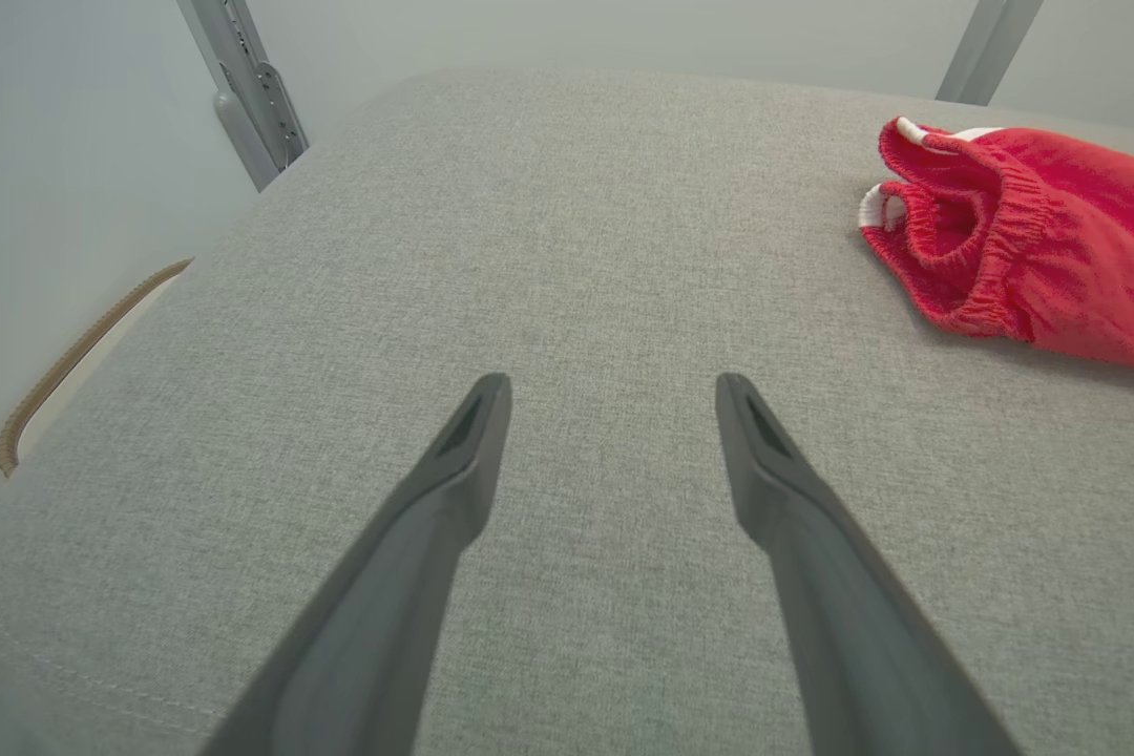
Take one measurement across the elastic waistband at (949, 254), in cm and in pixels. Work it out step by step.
True size ~ 7.4 cm
Edges: (931, 319), (980, 144)
Size in the image = sqrt((980 - 931)**2 + (319 - 144)**2) = 182 px
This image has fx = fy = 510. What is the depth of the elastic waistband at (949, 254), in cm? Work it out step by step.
Distance from the camera = focal length * true size / size in the image = 510 * 7.4 / 182 = 20.7 cm
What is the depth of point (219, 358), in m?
0.225
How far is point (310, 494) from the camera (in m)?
0.185
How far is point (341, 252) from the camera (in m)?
0.266
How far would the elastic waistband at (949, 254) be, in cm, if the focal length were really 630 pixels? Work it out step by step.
Distance from the camera = focal length * true size / size in the image = 630 * 7.4 / 182 = 25.6 cm
